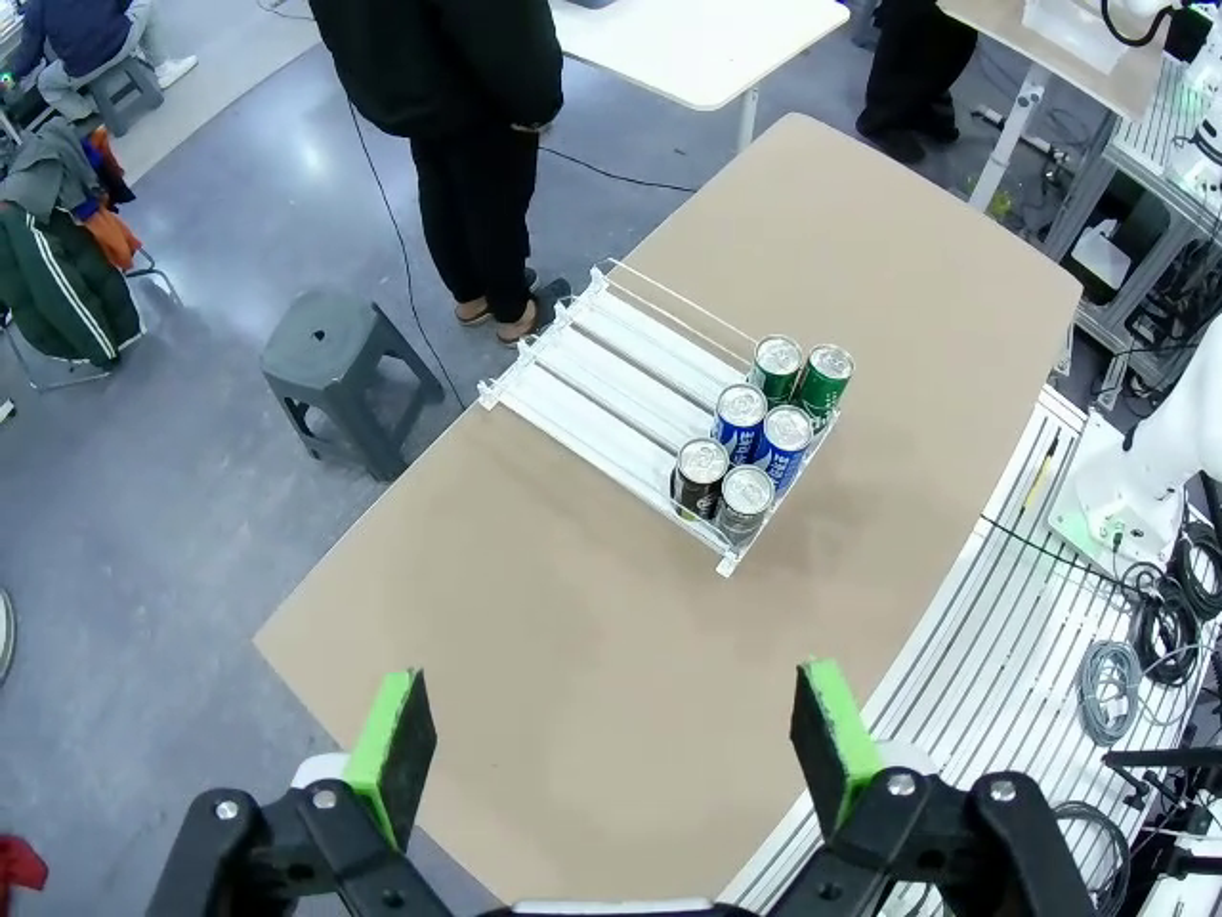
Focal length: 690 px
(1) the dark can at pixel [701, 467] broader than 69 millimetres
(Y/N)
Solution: N
